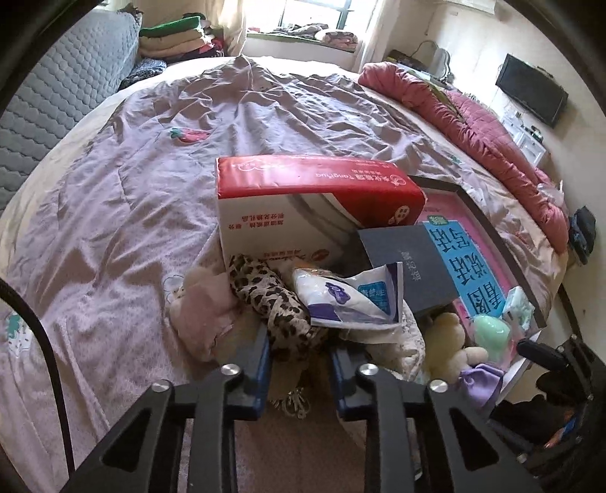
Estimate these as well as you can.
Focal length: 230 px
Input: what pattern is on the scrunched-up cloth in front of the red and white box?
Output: leopard print
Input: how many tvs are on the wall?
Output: there's one tv on the wall.
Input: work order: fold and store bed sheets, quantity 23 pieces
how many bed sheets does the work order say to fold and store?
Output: 23 pieces
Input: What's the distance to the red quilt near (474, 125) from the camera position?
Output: The red quilt near (474, 125) sits about 25.7 inches away.
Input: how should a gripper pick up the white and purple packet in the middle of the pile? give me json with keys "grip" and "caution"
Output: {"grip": "pinch it gently by an edge", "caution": "don't squeeze hard, the soft wrapper could crumple or tear"}
